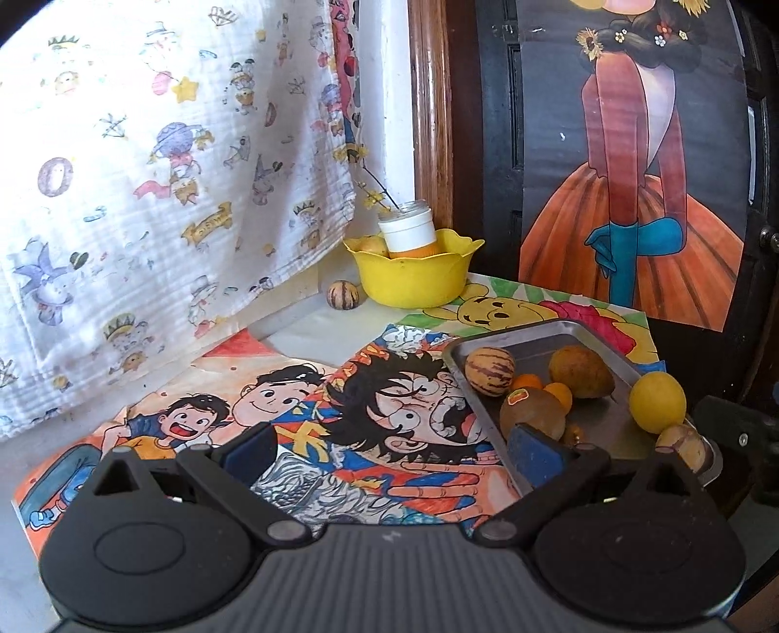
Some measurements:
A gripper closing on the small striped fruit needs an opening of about 5.1 cm.
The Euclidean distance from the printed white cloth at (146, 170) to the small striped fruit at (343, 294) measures 36.0 cm.
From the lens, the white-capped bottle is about 51.1 cm away.
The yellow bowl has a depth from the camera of 49.9 cm.
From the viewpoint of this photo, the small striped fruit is 56.2 cm away.
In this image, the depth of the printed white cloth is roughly 24.2 cm.
